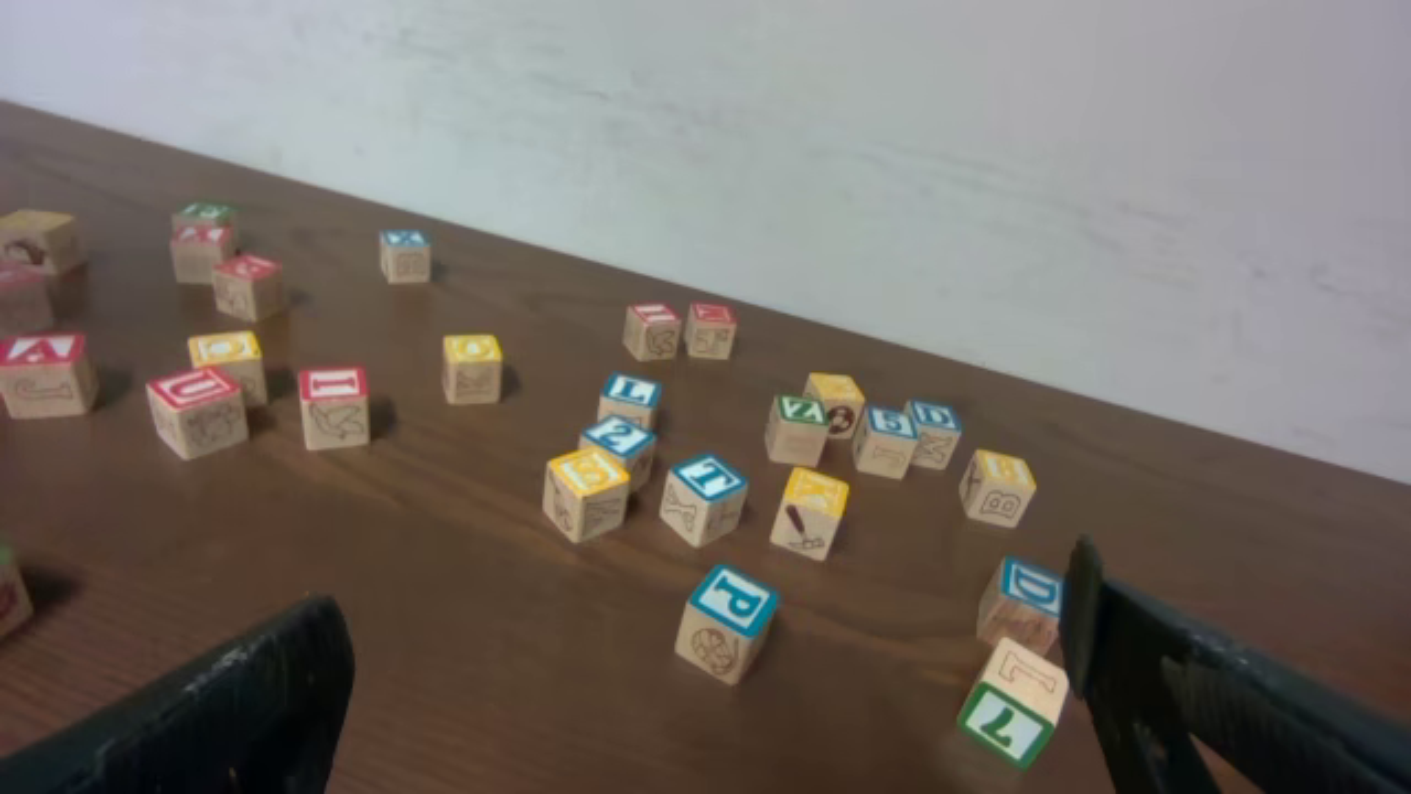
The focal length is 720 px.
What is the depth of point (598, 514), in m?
0.341
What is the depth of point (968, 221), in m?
0.560
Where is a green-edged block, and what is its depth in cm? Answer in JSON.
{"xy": [997, 720], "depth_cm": 28.4}
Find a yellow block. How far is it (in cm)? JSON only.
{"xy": [816, 492], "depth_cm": 36.2}
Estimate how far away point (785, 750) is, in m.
0.273
